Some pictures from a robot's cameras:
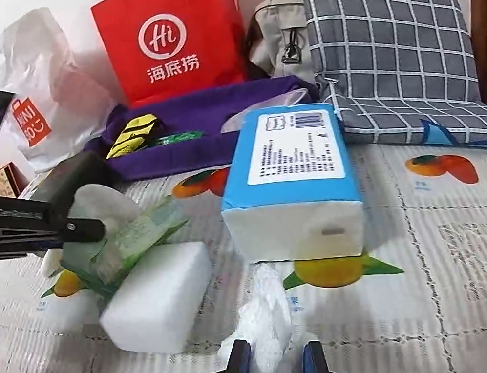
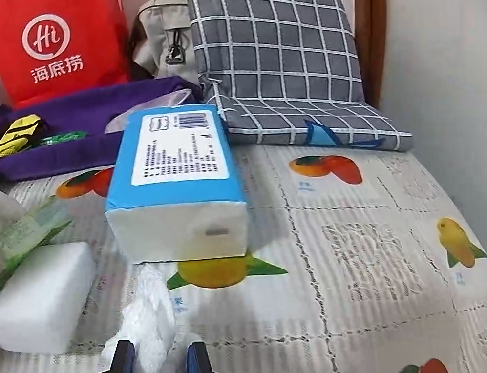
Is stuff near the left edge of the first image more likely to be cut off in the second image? yes
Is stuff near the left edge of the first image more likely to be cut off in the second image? yes
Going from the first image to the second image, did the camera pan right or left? right
